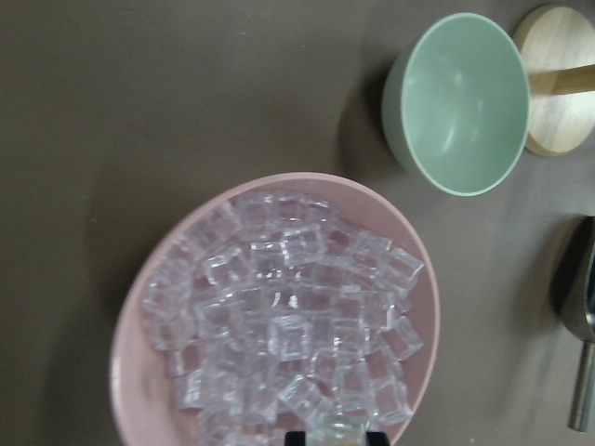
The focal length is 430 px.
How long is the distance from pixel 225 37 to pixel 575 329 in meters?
0.472

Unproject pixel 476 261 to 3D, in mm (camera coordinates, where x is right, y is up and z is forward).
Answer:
(172, -39, 416)

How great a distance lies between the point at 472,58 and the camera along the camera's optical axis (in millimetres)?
359

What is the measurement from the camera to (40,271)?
0.272 metres

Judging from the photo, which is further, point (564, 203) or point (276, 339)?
point (564, 203)

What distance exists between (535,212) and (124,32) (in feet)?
1.335

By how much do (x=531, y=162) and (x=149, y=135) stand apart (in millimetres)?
363

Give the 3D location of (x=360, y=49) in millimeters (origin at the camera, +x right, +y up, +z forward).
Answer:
(49, 137, 342)

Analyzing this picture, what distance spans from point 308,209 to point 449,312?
21.1cm

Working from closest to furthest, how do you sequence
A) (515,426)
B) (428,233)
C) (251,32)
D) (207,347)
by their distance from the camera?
(207,347) → (251,32) → (428,233) → (515,426)

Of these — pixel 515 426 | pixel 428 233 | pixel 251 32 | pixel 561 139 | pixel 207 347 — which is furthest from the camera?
pixel 515 426

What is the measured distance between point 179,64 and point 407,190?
0.691 feet

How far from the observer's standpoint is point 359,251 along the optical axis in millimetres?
300

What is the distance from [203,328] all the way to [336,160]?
0.542 ft

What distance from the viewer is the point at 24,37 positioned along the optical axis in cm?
25.4

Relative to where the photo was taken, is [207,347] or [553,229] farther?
[553,229]

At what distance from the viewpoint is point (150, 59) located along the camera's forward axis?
0.283 m

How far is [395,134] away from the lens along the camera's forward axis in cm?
32.0

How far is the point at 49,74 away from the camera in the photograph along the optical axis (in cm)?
26.2

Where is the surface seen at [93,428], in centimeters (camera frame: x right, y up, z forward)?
(-14.2, -14.3, 29.5)

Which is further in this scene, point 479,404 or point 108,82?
point 479,404

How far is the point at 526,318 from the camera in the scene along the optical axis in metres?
0.452

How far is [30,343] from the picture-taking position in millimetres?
274
